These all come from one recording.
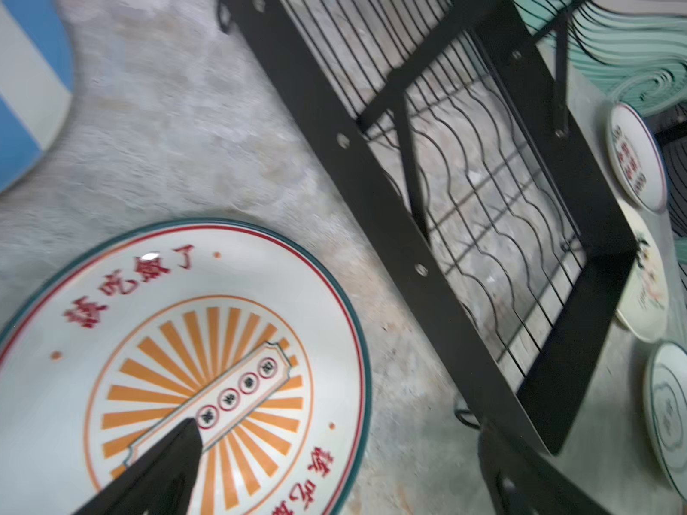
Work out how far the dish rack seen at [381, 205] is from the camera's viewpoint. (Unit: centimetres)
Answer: 19.7
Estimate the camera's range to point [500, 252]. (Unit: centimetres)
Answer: 32.8
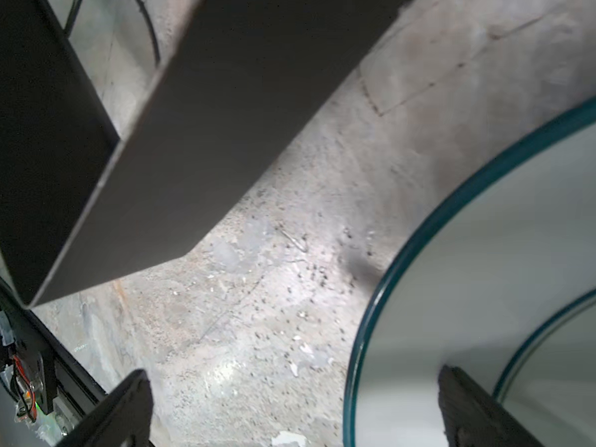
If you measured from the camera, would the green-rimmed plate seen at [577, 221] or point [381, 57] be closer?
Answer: green-rimmed plate seen at [577, 221]
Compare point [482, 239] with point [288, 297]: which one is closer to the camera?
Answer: point [482, 239]
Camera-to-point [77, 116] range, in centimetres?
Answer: 13.7
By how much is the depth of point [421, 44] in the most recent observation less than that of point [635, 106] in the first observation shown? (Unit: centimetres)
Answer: 54.5
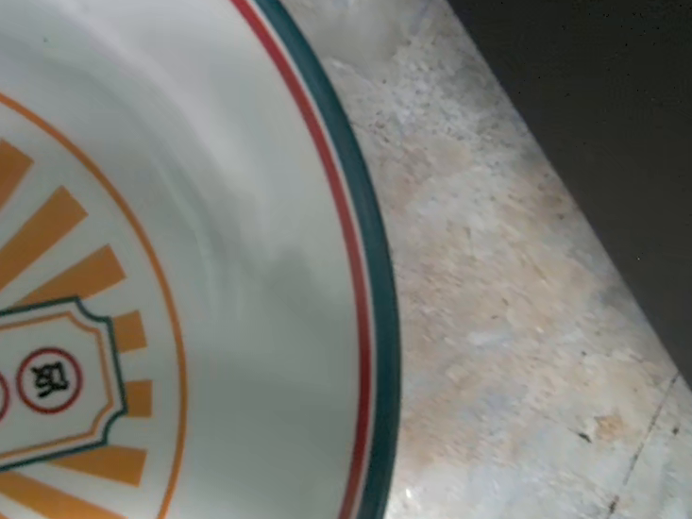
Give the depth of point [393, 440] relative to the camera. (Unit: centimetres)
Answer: 12.6
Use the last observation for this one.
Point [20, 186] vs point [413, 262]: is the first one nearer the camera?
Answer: Yes.
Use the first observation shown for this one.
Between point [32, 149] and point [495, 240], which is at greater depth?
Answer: point [495, 240]
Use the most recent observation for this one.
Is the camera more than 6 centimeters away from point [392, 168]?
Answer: Yes.
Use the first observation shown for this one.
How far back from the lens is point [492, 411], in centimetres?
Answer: 21.4
